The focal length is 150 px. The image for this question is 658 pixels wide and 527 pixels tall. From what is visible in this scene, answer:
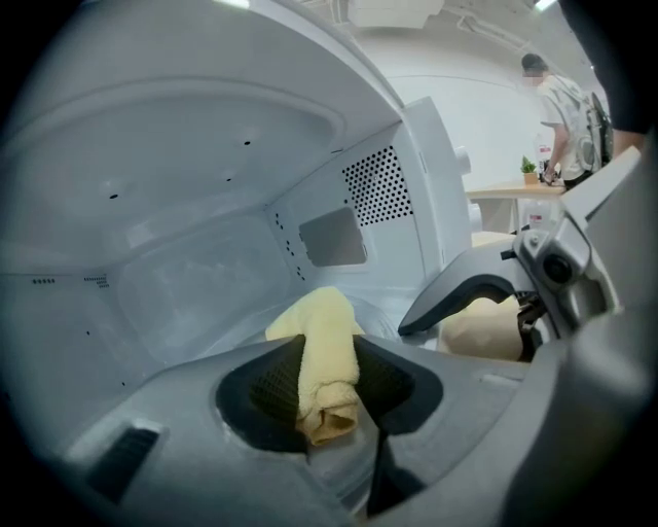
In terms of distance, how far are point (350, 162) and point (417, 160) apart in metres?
0.067

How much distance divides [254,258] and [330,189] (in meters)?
0.182

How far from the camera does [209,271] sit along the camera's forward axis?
0.679 feet

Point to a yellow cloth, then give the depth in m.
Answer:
[321,318], 0.095 m

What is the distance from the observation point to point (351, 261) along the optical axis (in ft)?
0.651

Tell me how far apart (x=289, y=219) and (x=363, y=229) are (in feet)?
0.443

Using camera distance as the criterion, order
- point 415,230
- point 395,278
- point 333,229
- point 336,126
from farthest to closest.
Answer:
point 333,229 > point 395,278 > point 415,230 > point 336,126

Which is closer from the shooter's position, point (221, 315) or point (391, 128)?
point (391, 128)

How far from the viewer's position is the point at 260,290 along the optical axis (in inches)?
10.50

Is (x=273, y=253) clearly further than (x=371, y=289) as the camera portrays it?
Yes

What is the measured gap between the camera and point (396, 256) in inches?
6.15

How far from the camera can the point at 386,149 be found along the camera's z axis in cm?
11.9

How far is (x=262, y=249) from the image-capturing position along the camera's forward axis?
27.7 centimetres

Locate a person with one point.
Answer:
[560,104]

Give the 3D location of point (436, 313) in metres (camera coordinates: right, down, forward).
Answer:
(0.082, 0.040, 0.102)

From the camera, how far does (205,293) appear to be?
199mm

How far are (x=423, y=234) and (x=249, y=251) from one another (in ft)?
0.861

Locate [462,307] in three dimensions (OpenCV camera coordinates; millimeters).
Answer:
(116, 40, 107)

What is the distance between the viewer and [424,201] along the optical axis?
0.387 feet
